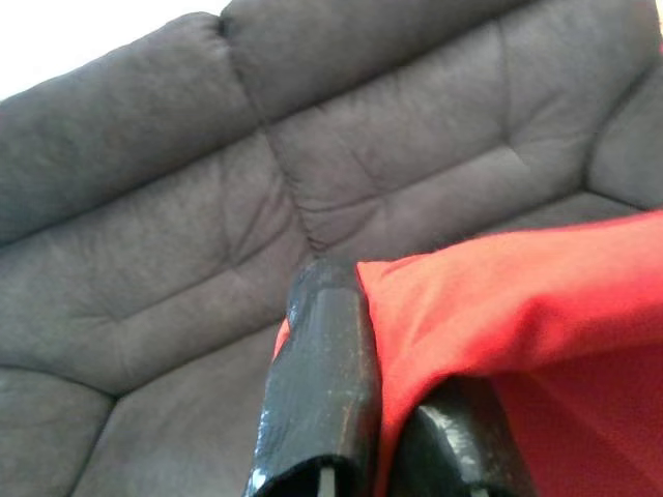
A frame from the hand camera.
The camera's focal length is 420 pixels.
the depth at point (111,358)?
28.7in.
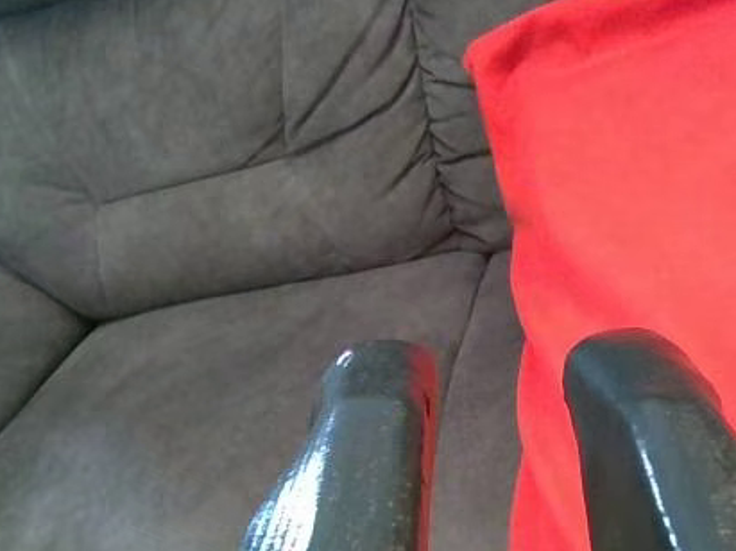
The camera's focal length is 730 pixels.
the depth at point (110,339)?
31.4in.
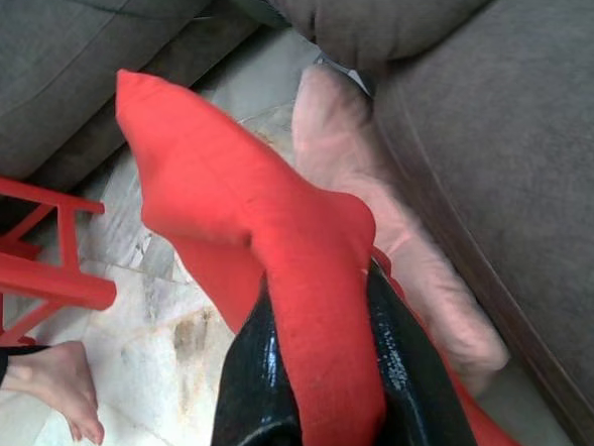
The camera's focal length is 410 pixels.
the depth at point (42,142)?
36.1in.
